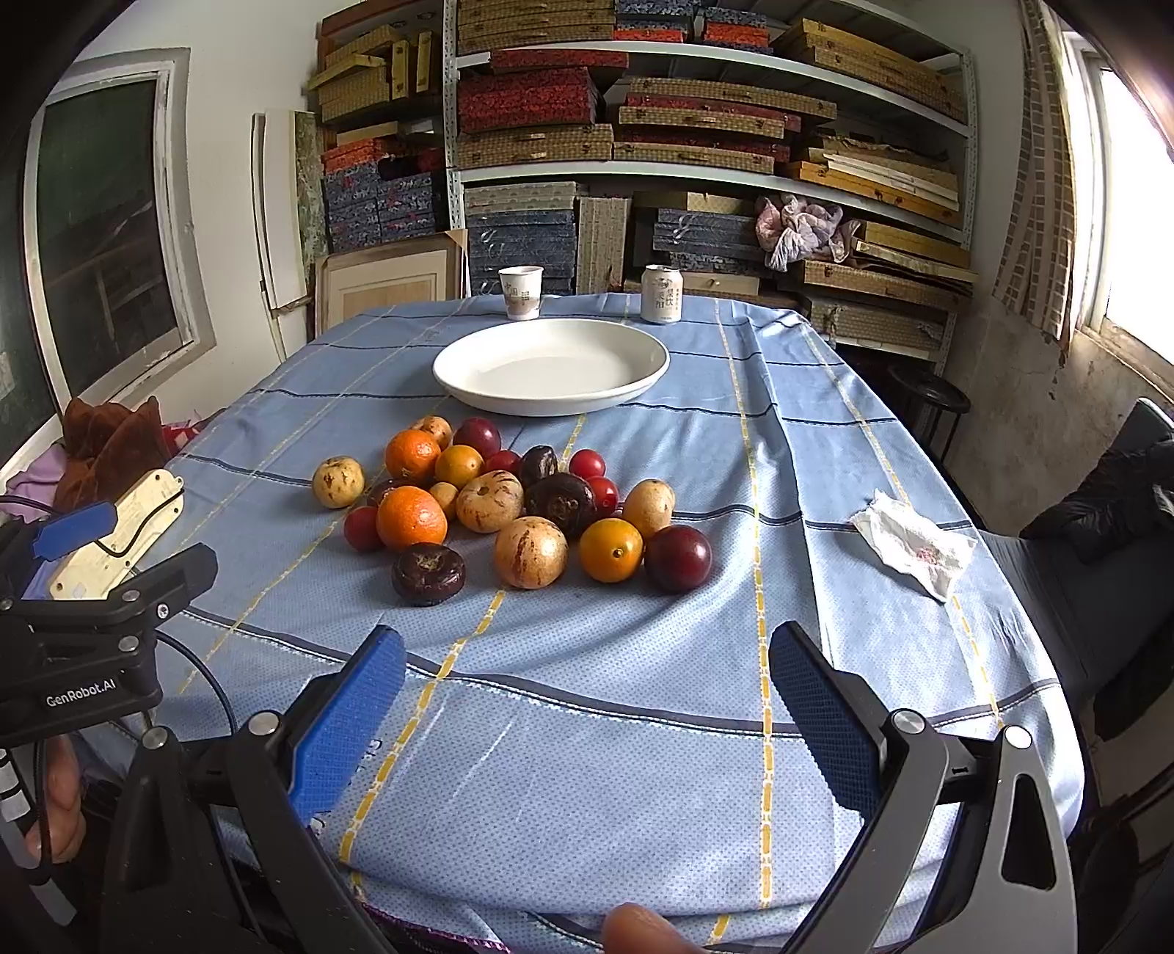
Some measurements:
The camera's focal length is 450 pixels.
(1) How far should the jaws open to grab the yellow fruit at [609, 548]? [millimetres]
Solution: about 36 mm
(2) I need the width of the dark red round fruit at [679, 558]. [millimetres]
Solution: about 38 mm
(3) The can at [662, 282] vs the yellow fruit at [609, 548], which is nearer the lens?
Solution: the yellow fruit
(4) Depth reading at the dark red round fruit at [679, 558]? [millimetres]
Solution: about 246 mm
